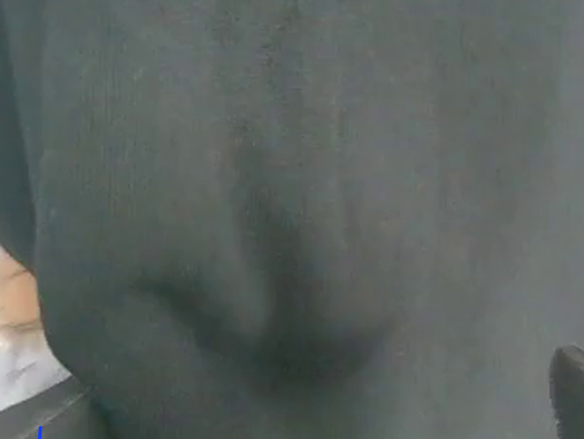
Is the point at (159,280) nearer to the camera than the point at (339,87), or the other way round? the point at (159,280)
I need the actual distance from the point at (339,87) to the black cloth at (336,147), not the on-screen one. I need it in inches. 0.5in
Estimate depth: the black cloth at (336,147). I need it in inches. 5.9in
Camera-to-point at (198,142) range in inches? 5.2in
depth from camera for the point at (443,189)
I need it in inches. 6.8in
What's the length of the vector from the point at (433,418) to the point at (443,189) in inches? 2.3in
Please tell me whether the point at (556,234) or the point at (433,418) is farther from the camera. the point at (556,234)
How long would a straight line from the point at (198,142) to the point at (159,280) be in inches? 1.0in
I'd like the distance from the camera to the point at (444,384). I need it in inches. 7.2in
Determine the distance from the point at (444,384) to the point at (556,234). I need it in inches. 2.3in
